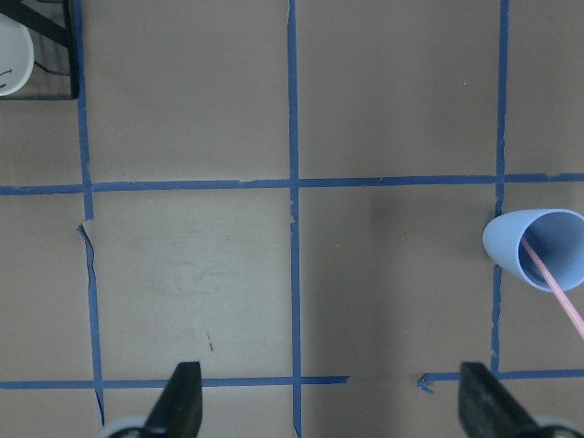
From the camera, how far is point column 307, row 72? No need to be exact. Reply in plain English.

The depth of point column 307, row 72 is 0.48m.

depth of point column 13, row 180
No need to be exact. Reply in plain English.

Point column 13, row 180 sits 0.49m from the camera.

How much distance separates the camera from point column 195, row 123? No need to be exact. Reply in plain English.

Point column 195, row 123 sits 0.49m from the camera.

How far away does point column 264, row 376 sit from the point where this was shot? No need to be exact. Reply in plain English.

In this image, the depth of point column 264, row 376 is roughly 0.51m.

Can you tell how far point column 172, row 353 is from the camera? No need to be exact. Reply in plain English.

Measured from the camera, point column 172, row 353 is 0.51m away.

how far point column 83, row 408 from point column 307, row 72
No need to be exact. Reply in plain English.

The distance separating point column 83, row 408 and point column 307, row 72 is roughly 0.48m.

